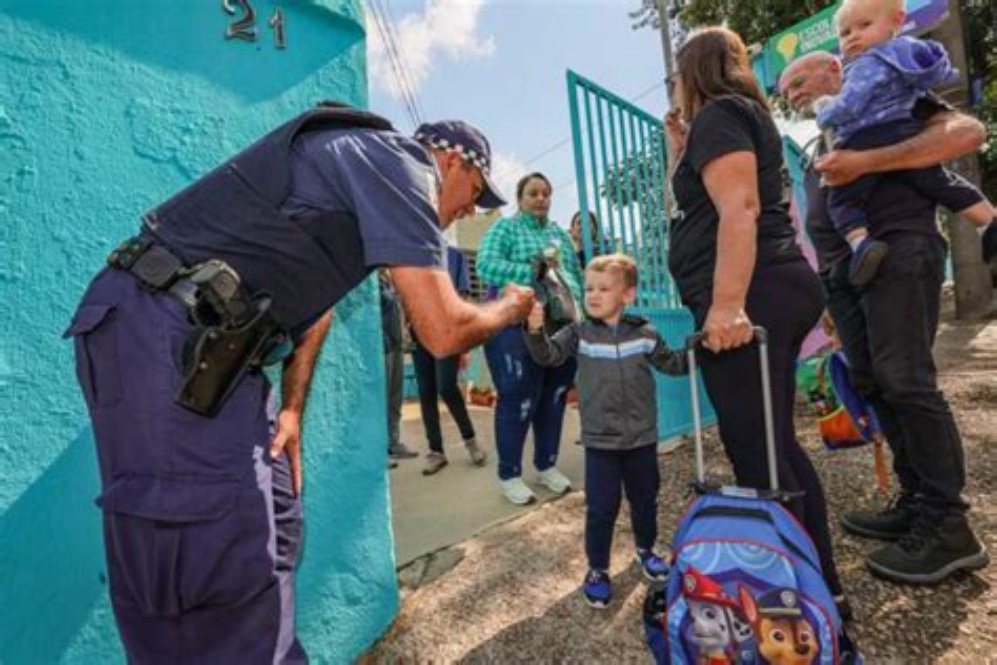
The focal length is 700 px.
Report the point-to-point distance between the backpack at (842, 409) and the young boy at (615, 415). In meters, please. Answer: 0.85 meters
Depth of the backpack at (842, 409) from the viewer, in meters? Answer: 2.25 meters
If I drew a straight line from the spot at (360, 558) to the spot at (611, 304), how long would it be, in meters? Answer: 0.96 meters
